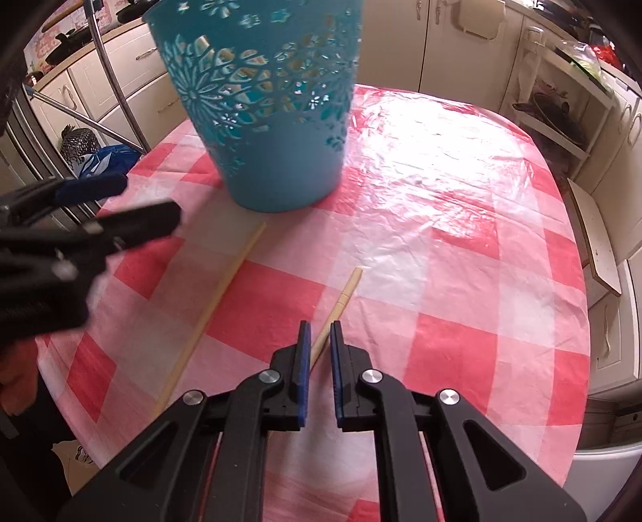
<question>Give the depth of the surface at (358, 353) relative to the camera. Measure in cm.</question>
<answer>Depth: 9 cm.</answer>
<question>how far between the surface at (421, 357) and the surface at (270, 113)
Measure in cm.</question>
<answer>Around 15 cm, point to point.</answer>
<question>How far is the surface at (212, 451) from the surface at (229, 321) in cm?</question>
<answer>The distance is about 9 cm.</answer>
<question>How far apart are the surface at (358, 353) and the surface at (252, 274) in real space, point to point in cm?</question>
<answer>Roughly 9 cm.</answer>
